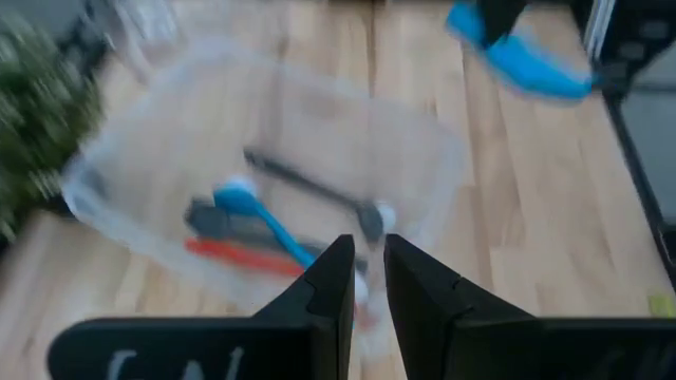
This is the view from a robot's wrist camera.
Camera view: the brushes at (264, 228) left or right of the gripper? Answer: Left.
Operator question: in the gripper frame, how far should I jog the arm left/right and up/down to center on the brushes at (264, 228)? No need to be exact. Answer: Left by 9 centimetres, then down by 11 centimetres.
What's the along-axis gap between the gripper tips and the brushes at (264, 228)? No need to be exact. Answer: Roughly 25 centimetres.
